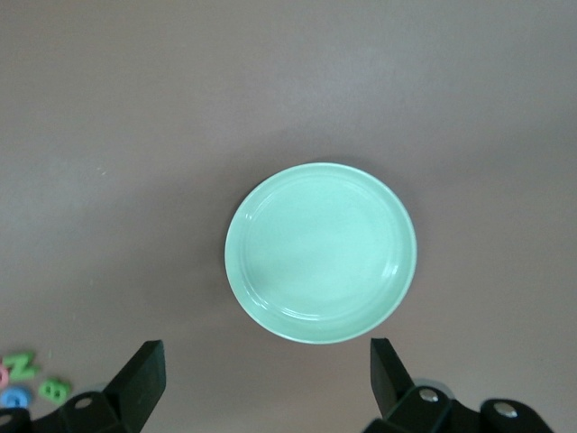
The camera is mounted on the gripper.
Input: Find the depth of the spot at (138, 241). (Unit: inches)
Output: about 15.1 in
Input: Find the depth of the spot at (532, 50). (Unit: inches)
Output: about 13.3 in
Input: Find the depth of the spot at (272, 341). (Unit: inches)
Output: about 16.2 in
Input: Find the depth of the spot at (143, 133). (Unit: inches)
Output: about 14.0 in
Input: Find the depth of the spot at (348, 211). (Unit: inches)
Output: about 14.6 in
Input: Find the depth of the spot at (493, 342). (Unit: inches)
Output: about 16.3 in
